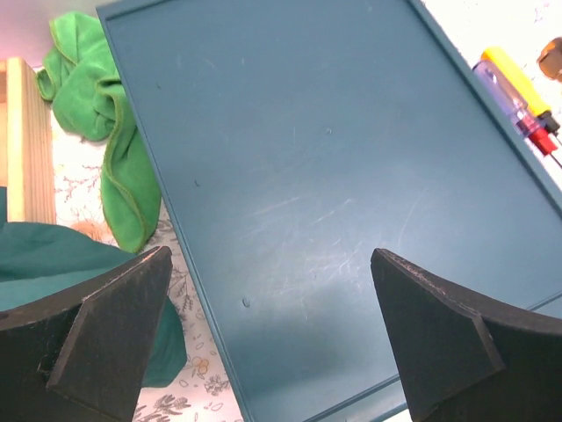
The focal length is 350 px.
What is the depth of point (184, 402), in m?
0.320
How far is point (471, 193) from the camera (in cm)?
21.6
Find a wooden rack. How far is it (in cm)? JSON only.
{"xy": [26, 141], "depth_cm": 35.4}
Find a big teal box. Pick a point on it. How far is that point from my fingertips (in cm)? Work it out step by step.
Where the fingertips would meet: pixel (270, 255), depth ≈ 14.9 cm
Big teal box: pixel (334, 176), depth ≈ 21.9 cm
Forward = object depth - fingertip depth = 21.9 - 14.9 = 7.0 cm
Right of the fingertips ≈ 3.9 cm
Down from the fingertips ≈ -4.2 cm
Distance = sqrt(forward^2 + right^2 + down^2) = sqrt(7.0^2 + 3.9^2 + (-4.2)^2) = 9.0 cm
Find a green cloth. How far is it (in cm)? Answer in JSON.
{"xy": [110, 141], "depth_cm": 35.0}
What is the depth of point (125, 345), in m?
0.106
